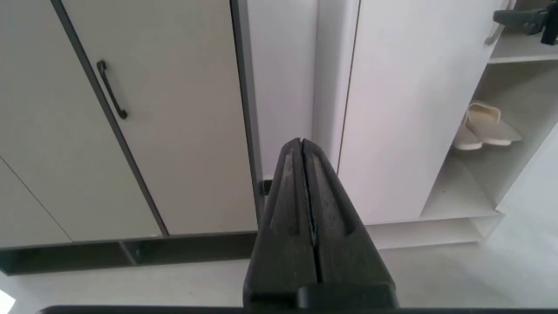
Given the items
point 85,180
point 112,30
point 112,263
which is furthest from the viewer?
point 112,263

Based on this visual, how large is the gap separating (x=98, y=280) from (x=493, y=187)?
1255 mm

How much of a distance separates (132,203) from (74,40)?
401 mm

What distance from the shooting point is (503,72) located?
832 mm

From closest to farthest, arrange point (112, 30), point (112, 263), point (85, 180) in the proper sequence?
point (112, 30), point (85, 180), point (112, 263)

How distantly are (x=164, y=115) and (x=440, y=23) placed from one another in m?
0.55

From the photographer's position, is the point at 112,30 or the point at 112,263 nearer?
the point at 112,30

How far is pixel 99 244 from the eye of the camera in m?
0.95

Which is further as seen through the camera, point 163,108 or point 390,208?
point 390,208

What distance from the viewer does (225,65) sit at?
1.697 feet

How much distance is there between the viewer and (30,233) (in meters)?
0.77

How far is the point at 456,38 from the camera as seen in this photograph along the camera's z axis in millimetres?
524

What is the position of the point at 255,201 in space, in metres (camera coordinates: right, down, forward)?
(-0.058, 0.106, 0.755)

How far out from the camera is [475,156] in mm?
949

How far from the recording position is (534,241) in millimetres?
969

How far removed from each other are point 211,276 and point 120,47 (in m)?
0.69

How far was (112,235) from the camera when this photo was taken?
803 mm

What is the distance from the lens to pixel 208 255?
36.16 inches

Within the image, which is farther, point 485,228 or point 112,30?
point 485,228

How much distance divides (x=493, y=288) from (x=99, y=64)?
3.837 ft

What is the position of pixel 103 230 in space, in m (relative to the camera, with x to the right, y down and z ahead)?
(-0.484, 0.193, 0.788)

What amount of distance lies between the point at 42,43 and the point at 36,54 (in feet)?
0.09

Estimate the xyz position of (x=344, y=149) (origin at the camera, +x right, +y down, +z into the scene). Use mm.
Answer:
(156, -26, 667)
